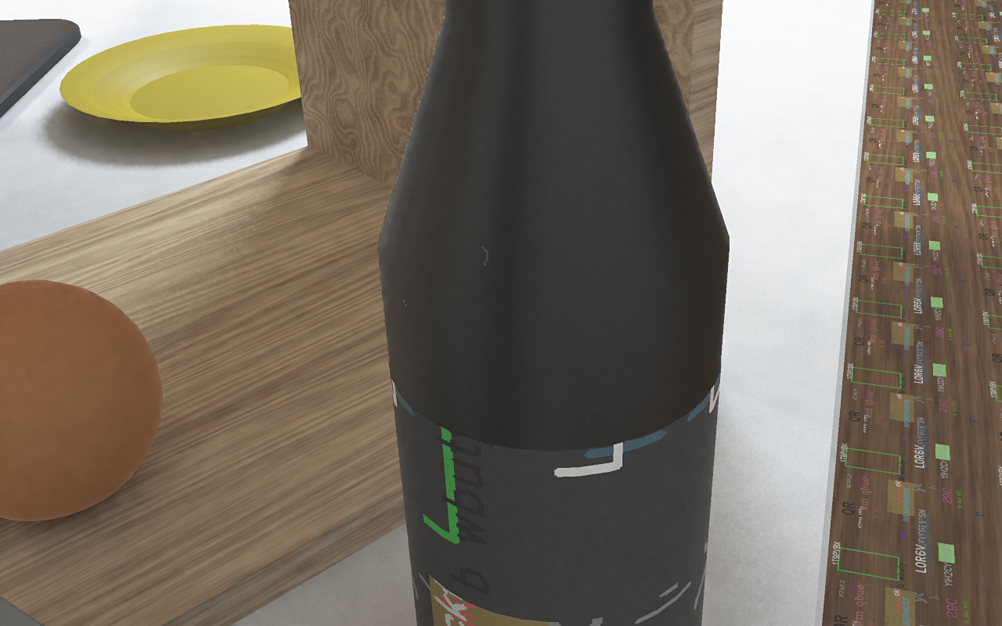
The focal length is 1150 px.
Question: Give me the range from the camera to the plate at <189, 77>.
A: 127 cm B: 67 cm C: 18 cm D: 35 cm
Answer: B

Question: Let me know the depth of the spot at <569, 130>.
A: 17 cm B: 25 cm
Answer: A

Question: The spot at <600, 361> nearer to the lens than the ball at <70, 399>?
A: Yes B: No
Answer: A

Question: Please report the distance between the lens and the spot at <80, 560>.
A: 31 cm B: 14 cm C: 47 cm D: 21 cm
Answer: A

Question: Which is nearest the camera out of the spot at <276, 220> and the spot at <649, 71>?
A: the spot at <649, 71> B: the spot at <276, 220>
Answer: A

